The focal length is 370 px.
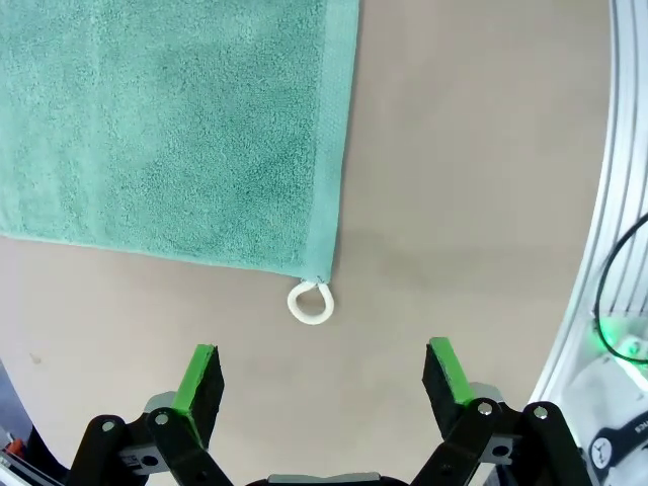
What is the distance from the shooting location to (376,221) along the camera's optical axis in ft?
0.693

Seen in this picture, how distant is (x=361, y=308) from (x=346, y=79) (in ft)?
0.456

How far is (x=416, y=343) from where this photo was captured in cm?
23.7

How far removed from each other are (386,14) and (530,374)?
0.260 m

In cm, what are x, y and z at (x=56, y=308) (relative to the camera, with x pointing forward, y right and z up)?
(27.8, -25.0, -5.5)

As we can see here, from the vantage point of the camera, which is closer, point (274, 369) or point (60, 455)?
point (274, 369)

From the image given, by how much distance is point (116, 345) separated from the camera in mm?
279

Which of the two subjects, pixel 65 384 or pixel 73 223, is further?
pixel 65 384

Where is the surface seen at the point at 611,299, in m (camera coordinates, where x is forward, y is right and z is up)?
(0.345, 0.348, -0.060)

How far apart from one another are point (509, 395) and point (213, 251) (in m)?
0.243

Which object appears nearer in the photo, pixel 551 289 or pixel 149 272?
pixel 551 289

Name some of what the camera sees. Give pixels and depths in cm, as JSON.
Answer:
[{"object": "bare tan table", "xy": [476, 203], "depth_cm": 19.9}]

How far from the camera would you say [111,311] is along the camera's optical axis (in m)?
0.266

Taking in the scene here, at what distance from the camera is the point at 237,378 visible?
0.270 metres

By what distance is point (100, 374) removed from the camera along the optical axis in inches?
11.76

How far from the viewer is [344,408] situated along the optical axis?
26.7 centimetres

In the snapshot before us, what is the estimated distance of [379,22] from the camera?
17.1 cm

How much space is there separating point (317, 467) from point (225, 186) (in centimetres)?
26.0
